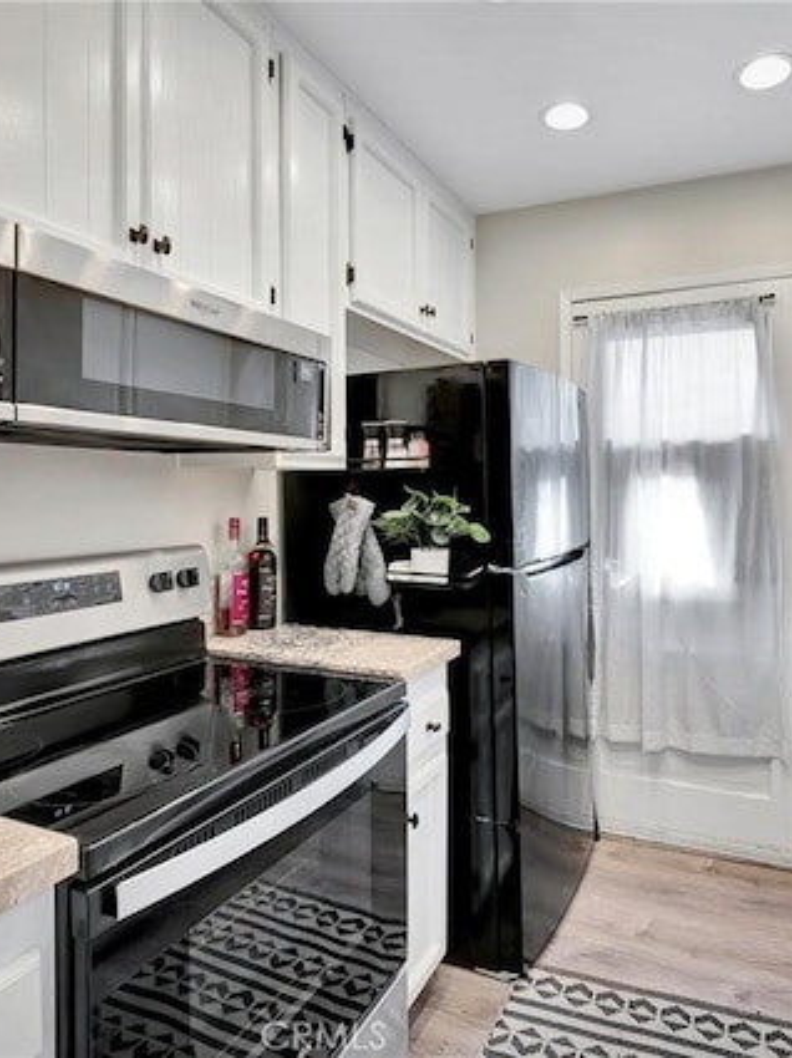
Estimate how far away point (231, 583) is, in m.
1.950
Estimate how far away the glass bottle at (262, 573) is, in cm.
202.5
